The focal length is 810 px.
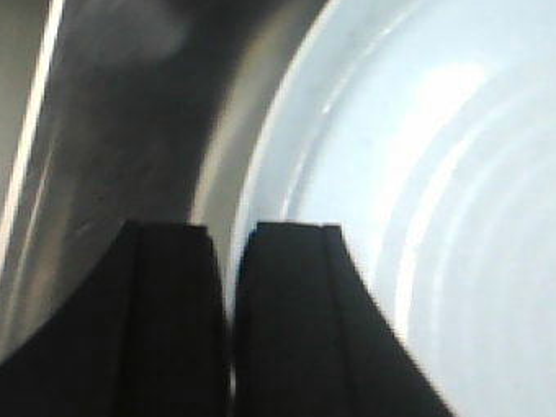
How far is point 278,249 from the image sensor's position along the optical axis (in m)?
0.107

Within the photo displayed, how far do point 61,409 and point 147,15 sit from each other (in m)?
0.117

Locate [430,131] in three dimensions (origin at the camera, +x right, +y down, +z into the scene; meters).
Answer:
(0.032, -0.016, 0.173)

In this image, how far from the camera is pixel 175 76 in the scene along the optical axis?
0.176 meters

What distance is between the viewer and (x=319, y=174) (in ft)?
0.554

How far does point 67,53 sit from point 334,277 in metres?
0.096

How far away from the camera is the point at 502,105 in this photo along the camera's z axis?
17.6 centimetres

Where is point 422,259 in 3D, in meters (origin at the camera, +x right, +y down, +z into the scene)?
(0.030, 0.010, 0.174)

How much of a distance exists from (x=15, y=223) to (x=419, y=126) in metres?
0.088

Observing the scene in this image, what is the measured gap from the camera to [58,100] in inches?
6.73

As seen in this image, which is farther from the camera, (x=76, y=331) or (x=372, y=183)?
(x=372, y=183)

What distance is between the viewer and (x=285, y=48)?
0.179 meters

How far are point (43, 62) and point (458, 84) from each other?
3.54 inches

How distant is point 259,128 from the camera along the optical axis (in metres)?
0.179

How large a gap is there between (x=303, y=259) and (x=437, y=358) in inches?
3.21

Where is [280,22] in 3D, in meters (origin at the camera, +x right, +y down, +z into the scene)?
(0.001, -0.042, 0.179)

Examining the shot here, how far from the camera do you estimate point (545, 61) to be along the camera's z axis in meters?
0.179

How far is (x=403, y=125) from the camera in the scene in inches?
6.76

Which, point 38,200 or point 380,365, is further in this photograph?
point 38,200
